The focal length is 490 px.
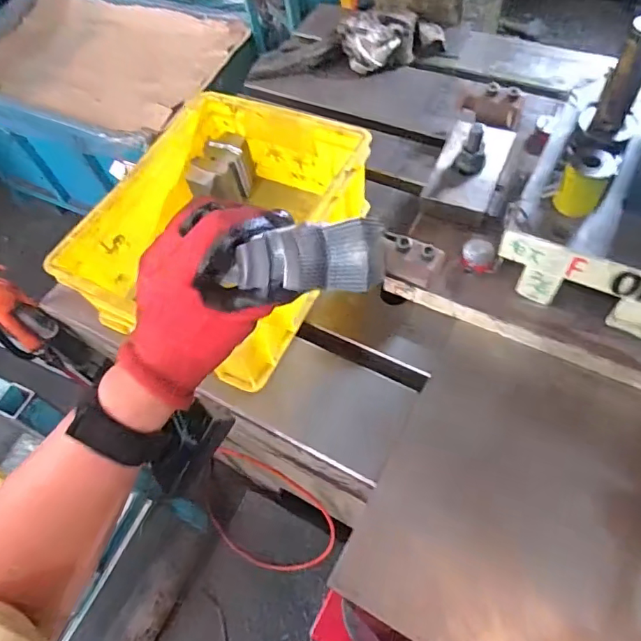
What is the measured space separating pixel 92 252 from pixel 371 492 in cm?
43.4

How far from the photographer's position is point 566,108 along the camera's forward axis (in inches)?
24.85

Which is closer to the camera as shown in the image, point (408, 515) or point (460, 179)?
point (408, 515)

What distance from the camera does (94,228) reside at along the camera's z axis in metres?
0.611

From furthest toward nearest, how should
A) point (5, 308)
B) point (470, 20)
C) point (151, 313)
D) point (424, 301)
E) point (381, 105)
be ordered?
point (470, 20)
point (381, 105)
point (5, 308)
point (424, 301)
point (151, 313)

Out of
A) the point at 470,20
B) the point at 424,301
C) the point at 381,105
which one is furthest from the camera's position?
the point at 470,20

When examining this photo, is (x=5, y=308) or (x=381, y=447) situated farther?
(x=5, y=308)

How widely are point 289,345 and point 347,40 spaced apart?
65.9 centimetres

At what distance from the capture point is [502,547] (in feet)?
1.585

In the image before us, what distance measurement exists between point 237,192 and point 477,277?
0.371m

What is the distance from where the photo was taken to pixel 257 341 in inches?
23.83

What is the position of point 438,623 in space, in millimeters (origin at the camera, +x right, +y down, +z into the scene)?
(109, 279, 456)

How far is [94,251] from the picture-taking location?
0.610 m

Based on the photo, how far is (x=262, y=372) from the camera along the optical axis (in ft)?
1.949

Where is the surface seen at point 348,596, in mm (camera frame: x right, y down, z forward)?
(27, 265, 474)

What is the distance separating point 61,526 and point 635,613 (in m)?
0.495

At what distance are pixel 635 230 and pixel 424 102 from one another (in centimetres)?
50.8

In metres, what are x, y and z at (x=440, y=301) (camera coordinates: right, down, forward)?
(0.149, -0.023, 0.615)

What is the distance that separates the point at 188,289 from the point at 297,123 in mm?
458

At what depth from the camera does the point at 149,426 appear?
1.064 ft

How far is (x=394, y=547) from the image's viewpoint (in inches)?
19.24

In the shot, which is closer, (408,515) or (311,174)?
(408,515)

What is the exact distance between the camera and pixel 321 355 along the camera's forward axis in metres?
0.608
